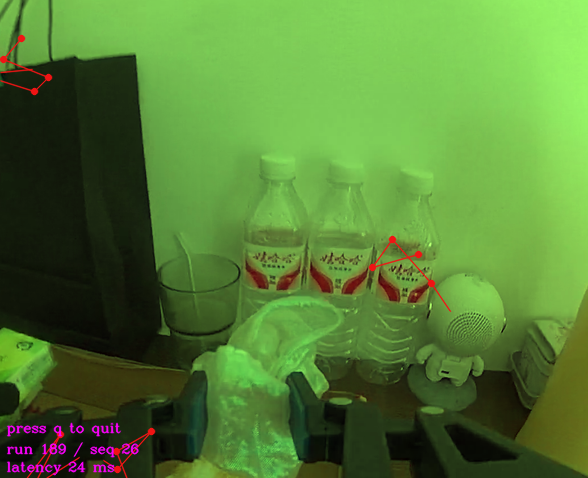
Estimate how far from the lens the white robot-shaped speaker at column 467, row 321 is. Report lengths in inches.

14.7

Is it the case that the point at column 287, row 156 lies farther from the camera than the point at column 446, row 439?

Yes.

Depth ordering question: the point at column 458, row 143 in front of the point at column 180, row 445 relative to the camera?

No.

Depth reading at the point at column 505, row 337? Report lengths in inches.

17.8

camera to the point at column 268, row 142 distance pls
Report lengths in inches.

16.0

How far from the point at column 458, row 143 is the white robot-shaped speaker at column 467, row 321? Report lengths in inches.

6.7

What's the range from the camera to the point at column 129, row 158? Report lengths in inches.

15.1

